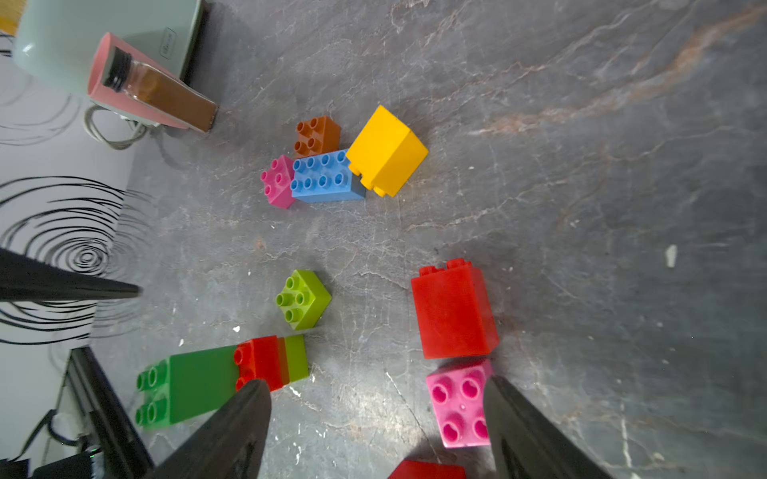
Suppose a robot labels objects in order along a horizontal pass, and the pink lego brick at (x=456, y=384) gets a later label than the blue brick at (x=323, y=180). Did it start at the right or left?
left
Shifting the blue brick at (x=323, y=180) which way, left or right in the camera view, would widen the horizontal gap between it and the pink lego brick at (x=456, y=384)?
left
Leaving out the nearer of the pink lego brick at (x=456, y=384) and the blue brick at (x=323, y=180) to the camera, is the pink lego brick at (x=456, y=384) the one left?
no
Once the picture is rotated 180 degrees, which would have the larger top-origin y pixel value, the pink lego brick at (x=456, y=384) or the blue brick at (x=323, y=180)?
the blue brick
